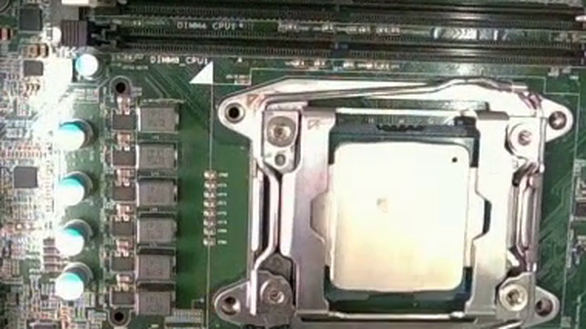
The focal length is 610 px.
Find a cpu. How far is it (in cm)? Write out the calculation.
Position in the image: (398, 217)
Endpoints: (397, 142), (397, 292)
Size in the image = 292 − 142 = 150 px
Actual size ≈ 4.3 cm
Depth = focal length × actual size ÷ size in the image = 610 × 4.3 ÷ 150 = 17.5 cm
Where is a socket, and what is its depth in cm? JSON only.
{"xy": [279, 234], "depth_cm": 17.5}
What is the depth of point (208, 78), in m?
0.175
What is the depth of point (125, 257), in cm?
17.8
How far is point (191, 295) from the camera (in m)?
0.180
